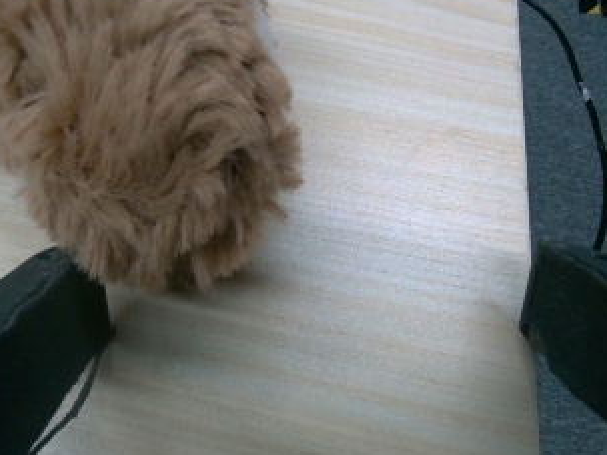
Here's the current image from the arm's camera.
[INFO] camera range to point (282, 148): 77 millimeters
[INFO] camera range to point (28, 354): 61 millimeters
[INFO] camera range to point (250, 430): 91 millimeters
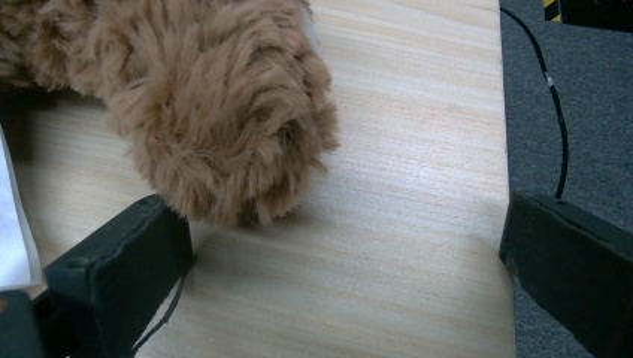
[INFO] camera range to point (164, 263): 74 millimeters
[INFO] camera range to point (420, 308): 94 millimeters
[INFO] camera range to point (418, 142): 118 millimeters
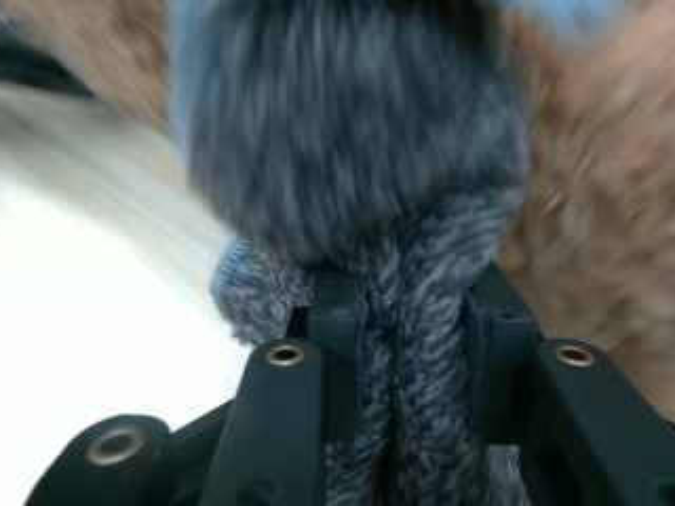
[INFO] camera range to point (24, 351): 177 millimeters
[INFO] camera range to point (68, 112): 216 millimeters
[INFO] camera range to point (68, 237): 193 millimeters
